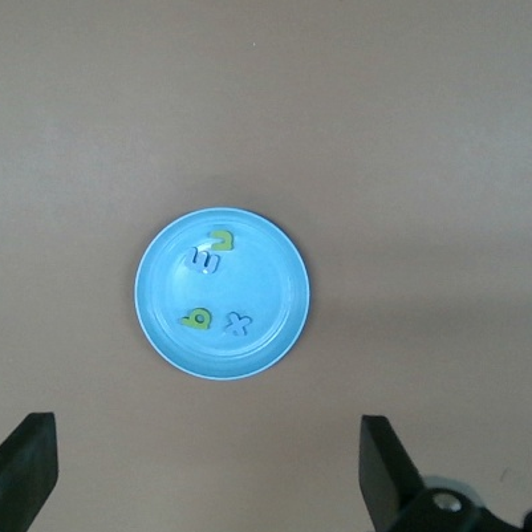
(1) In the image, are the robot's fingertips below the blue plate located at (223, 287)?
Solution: Yes
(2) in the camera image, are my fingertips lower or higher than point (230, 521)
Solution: Higher
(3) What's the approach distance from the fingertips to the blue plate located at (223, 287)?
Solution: 44.5 cm
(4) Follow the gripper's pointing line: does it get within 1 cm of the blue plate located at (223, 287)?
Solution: No
